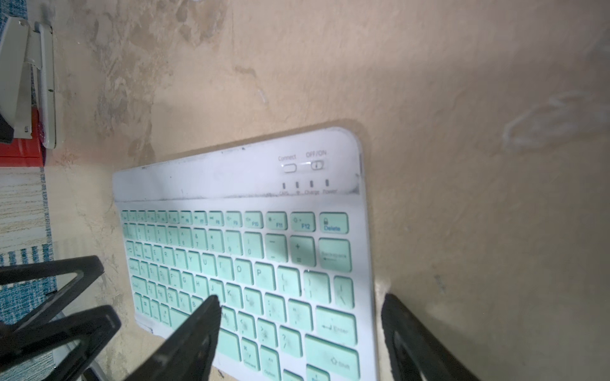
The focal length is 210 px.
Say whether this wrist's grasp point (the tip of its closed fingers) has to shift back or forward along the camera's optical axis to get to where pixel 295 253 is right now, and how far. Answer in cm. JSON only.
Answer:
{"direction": "forward", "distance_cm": 1.9}

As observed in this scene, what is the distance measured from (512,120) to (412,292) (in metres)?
0.07

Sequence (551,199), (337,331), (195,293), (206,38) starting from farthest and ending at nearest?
(195,293) → (206,38) → (337,331) → (551,199)

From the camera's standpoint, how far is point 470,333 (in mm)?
84

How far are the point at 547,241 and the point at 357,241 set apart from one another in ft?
0.20

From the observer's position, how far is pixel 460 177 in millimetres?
80

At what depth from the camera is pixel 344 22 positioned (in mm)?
94

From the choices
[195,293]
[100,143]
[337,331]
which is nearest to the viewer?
[337,331]

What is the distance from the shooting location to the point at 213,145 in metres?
0.14

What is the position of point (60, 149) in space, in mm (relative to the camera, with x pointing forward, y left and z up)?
(305, 344, 53)

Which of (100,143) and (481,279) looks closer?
(481,279)

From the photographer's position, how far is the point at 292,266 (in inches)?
4.55

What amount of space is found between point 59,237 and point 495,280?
1.810 ft

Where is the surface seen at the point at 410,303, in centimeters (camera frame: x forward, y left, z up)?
(9.3, -4.8, -4.7)

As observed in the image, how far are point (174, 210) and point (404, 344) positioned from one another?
167 mm

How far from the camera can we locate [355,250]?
99mm

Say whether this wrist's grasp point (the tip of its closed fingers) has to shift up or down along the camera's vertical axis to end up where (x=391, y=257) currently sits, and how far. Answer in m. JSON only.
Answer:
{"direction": "up", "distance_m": 0.022}

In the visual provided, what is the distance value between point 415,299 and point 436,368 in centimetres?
3.4

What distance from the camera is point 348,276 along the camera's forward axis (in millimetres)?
102

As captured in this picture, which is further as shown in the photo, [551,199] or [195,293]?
[195,293]

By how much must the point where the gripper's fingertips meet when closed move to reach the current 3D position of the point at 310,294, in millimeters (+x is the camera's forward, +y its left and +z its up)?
(16, -4, -1)

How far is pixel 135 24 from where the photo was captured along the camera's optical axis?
17.6 cm

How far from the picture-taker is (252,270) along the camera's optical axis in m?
0.13

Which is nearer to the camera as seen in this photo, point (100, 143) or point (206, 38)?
point (206, 38)

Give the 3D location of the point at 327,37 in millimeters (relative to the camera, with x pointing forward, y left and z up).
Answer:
(99, -12, 65)

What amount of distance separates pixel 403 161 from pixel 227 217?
0.10 m

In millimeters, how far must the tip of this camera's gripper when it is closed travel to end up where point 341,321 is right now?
25
